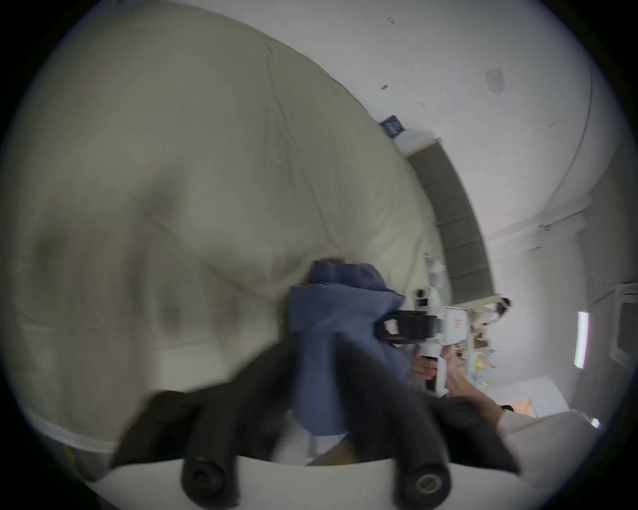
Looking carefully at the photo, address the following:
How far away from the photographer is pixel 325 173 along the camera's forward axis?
0.280m

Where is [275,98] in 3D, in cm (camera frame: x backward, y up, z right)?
(-24.2, 26.9, -7.5)

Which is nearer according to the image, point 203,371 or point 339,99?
point 203,371

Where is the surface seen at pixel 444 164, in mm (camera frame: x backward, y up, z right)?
(-1002, 623, 852)

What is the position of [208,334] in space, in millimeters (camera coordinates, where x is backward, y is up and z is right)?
(-112, -57, -79)

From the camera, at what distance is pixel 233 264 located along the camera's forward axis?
14.2 centimetres

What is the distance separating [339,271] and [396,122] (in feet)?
4.296

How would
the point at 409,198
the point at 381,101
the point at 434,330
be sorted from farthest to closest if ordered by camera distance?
the point at 381,101 > the point at 409,198 > the point at 434,330

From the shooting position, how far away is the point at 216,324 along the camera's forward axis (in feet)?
0.392

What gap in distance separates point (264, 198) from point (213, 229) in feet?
0.215

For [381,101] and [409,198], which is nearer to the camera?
[409,198]

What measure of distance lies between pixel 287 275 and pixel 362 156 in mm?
406

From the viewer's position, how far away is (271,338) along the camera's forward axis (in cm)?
14.9

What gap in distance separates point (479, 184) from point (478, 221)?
0.914 m

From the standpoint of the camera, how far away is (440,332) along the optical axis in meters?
0.244

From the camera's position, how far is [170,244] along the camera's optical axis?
0.108m

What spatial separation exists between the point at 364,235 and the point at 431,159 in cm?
122.9

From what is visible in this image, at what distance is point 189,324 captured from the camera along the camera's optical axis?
10.5cm

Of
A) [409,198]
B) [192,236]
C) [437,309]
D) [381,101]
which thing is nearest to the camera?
[192,236]

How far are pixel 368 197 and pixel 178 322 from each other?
0.384 meters

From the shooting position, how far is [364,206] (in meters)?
0.348

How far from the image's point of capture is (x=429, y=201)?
105.4cm

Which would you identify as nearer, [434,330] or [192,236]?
[192,236]
